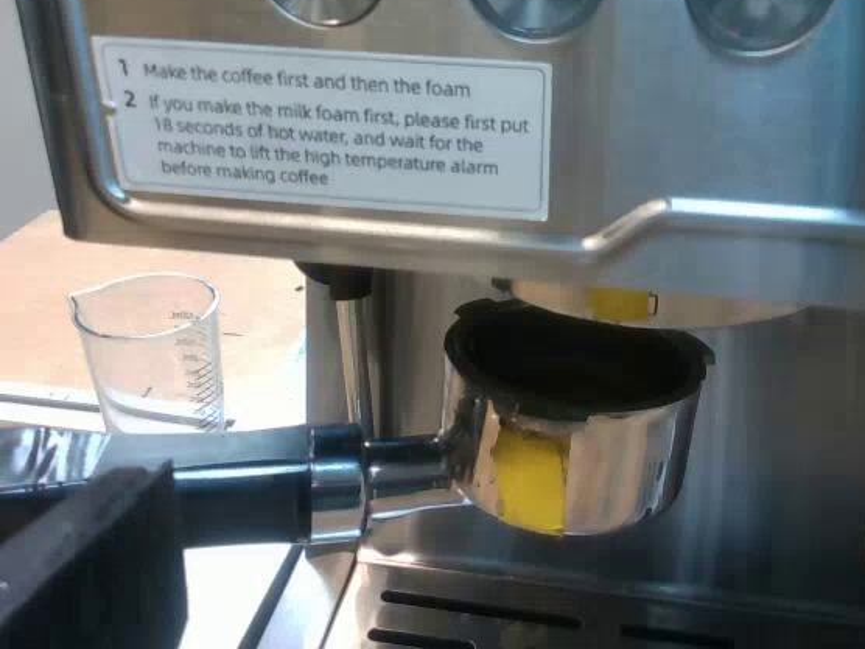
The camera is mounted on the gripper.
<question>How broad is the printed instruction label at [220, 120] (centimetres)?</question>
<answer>2.5 centimetres</answer>
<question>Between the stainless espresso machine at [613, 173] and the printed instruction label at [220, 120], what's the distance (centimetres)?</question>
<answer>6.2 centimetres</answer>
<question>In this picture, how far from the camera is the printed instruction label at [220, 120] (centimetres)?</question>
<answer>15.1 centimetres</answer>
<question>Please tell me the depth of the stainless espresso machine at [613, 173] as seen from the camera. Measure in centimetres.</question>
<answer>14.6 centimetres</answer>
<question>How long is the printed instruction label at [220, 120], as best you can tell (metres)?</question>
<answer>0.071 metres</answer>
